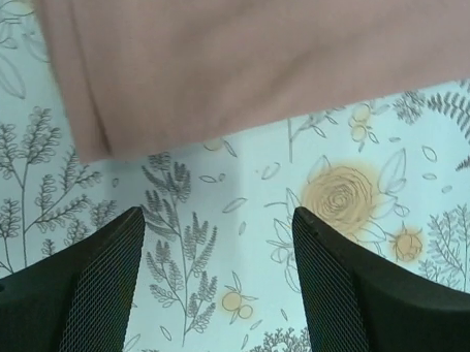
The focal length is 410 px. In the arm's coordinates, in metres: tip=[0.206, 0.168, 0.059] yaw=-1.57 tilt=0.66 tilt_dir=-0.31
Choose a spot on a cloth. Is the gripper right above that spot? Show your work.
Cloth: pixel (197, 27)
Going straight down, the gripper lands at: (195, 179)
Gap right in the picture ≈ 0.002 m
Gap up in the picture ≈ 0.069 m
Picture right, in the arm's axes = (cos(yaw), sin(yaw)) = (cos(-1.57), sin(-1.57)) = (0.001, -1.000)
Picture up, in the arm's axes = (-sin(yaw), cos(yaw)) = (1.000, 0.001)
Move = gap right * picture right + gap up * picture up = 0.002 * (0.001, -1.000) + 0.069 * (1.000, 0.001) = (0.069, -0.002) m
Target = tip + move = (0.206, 0.168) + (0.069, -0.002) = (0.275, 0.166) m
Length of the move = sqrt(0.069^2 + (-0.002)^2) = 0.069 m
Lined up (within 0.02 m)? 0.069 >= 0.02, so no
